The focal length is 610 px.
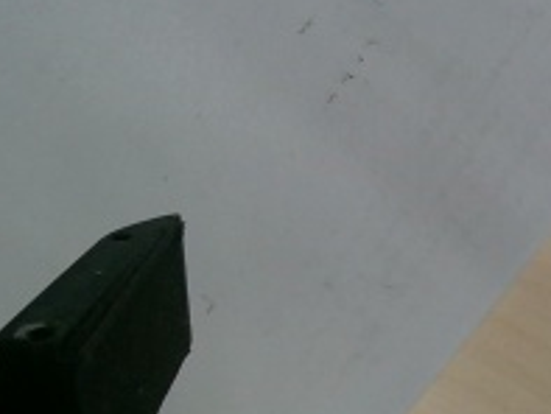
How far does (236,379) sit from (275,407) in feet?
0.073

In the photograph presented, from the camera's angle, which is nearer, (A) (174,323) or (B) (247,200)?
(A) (174,323)

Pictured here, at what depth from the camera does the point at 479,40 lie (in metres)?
0.255

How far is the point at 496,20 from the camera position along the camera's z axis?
0.254 m

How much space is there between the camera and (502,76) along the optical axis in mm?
256

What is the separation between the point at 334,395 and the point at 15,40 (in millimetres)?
206

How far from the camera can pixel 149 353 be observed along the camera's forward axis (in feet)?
0.286

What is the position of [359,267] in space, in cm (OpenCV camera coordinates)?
(3.8, 2.7, 27.0)

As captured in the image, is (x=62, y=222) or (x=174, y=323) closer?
(x=174, y=323)

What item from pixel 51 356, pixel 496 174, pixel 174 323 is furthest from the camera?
pixel 496 174

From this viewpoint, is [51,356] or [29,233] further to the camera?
[29,233]

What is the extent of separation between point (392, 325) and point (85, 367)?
0.721ft

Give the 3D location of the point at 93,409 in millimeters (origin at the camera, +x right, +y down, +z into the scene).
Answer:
(-20, 23, 71)

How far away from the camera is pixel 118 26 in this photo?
26.5 centimetres

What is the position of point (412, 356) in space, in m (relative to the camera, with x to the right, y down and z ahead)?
(0.063, 0.069, 0.274)

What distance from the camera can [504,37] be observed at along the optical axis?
0.254 metres

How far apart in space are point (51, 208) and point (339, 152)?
12.6 cm

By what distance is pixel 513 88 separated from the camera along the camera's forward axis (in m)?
0.256

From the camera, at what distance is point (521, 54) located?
25.5 centimetres

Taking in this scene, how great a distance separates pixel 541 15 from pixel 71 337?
249mm

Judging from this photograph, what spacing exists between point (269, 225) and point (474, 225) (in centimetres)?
9.1

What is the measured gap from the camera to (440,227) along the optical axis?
0.872ft

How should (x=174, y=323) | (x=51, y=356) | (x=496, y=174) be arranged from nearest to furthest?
(x=51, y=356), (x=174, y=323), (x=496, y=174)
